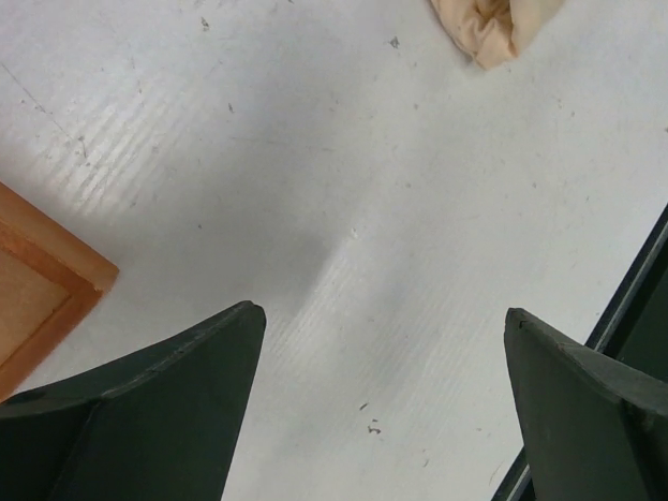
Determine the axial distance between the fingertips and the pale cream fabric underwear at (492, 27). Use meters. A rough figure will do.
0.14 meters.
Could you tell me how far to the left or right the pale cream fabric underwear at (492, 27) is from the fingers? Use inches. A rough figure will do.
Right: 2 inches.
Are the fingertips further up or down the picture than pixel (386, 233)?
Down.
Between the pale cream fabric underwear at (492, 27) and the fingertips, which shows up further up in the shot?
The pale cream fabric underwear at (492, 27).
